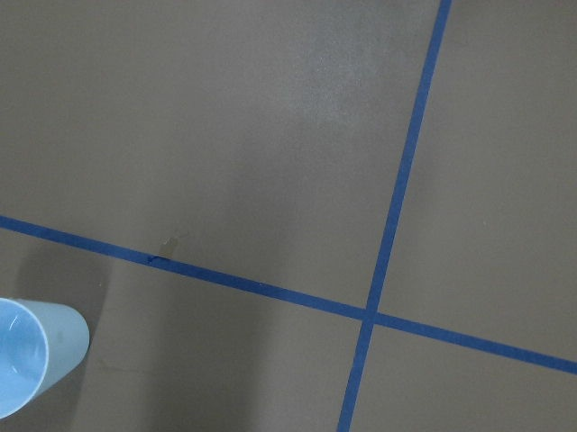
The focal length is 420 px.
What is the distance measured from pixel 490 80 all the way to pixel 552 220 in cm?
13.7

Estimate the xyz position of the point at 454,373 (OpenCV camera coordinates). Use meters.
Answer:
(0.139, 0.134, 0.349)

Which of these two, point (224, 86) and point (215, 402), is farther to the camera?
point (224, 86)

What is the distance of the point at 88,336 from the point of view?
34.6cm

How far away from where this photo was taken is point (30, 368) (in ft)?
1.110

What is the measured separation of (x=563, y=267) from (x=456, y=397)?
146 millimetres

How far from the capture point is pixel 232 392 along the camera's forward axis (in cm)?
34.4

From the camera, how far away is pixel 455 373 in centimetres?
34.9

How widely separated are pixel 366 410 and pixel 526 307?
0.536ft

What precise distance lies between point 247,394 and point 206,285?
0.096 metres

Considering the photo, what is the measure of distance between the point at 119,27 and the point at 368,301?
333mm

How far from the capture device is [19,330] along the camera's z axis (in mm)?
342

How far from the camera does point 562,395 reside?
0.349 metres

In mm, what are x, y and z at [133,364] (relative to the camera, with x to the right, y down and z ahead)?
(-129, 124, 345)

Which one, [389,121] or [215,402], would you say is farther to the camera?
[389,121]

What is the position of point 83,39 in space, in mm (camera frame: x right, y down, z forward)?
(-187, -160, 378)

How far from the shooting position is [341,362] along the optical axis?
1.143 feet

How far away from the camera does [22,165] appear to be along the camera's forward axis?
363 millimetres

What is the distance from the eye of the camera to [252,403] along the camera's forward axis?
1.126 ft

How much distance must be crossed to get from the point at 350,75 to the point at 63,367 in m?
0.334

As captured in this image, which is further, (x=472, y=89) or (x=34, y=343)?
(x=472, y=89)
